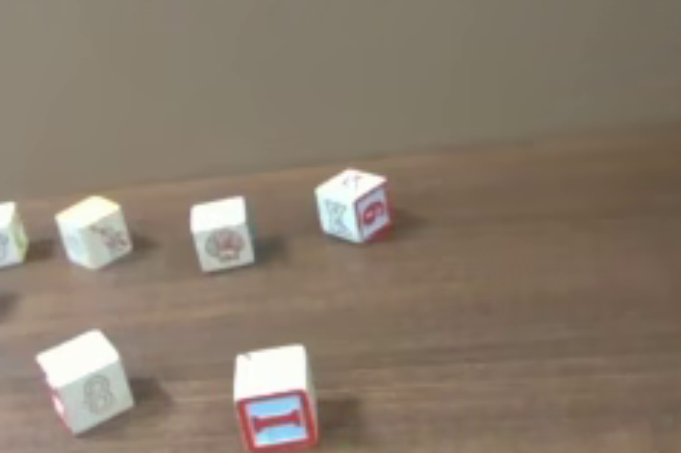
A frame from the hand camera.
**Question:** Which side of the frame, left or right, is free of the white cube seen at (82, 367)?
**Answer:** Right

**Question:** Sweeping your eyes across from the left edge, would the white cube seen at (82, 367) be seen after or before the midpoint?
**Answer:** Before

